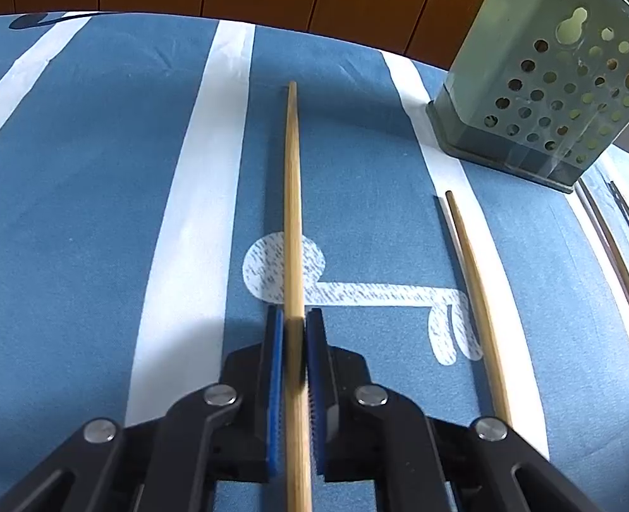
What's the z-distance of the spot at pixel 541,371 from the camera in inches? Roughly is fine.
6

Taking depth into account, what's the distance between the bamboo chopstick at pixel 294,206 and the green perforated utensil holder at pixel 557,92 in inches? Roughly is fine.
7

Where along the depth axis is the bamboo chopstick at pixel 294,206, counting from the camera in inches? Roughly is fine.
6

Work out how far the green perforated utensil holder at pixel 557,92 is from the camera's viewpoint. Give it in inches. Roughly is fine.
7

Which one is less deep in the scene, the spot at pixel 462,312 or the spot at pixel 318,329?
spot at pixel 318,329

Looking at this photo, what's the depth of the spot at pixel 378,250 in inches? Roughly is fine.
6

